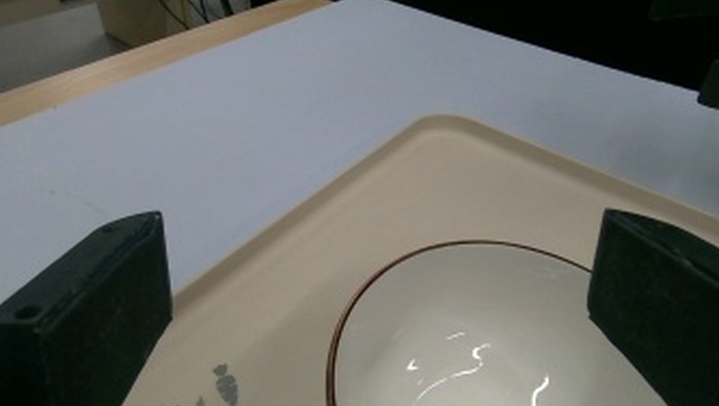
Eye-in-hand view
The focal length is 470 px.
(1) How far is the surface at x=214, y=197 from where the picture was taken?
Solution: That's 287 mm.
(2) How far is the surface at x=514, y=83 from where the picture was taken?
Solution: That's 434 mm.
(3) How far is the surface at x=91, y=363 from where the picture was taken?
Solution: That's 64 mm.
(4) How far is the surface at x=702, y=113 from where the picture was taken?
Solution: That's 412 mm.
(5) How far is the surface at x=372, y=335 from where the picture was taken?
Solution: That's 166 mm.
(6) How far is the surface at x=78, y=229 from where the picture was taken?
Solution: That's 257 mm.
